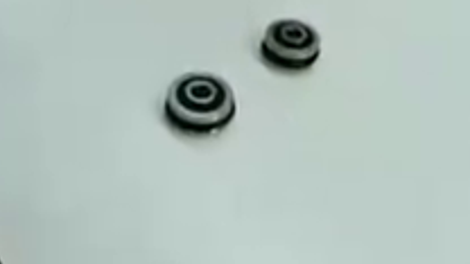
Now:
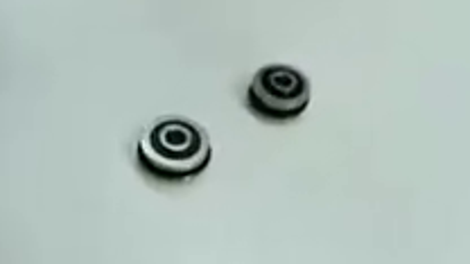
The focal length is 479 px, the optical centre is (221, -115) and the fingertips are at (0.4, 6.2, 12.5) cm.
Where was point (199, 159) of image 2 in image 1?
[225, 111]
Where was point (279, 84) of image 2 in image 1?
[290, 37]
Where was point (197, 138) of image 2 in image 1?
[221, 92]
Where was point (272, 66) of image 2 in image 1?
[282, 21]
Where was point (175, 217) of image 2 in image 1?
[205, 174]
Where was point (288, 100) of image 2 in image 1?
[300, 50]
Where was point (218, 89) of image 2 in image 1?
[232, 45]
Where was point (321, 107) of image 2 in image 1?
[331, 57]
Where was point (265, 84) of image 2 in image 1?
[277, 38]
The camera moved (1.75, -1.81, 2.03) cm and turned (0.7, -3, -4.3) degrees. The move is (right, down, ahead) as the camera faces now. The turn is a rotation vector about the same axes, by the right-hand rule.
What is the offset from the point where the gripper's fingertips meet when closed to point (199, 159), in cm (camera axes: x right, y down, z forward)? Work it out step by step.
Match in image 1: (225, 111)
Lens distortion: too large to triangulate
Estimated depth ≈ 24.8 cm
Right of the camera ≈ -1.3 cm
Down from the camera ≈ 16.1 cm
Offset = (right, down, depth) - fingertips = (-1.3, 16.1, 24.8) - (0.4, 6.2, 12.5) = (-1.7, 9.9, 12.3) cm
Is that point where the fingertips would close? no
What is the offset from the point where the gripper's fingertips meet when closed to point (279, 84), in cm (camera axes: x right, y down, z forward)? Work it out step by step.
Match in image 1: (290, 37)
Lens distortion: too large to triangulate
Estimated depth ≈ 31.0 cm
Right of the camera ≈ 4.0 cm
Down from the camera ≈ 13.8 cm
Offset = (right, down, depth) - fingertips = (4.0, 13.8, 31.0) - (0.4, 6.2, 12.5) = (3.6, 7.6, 18.5) cm
Is that point where the fingertips would close? no
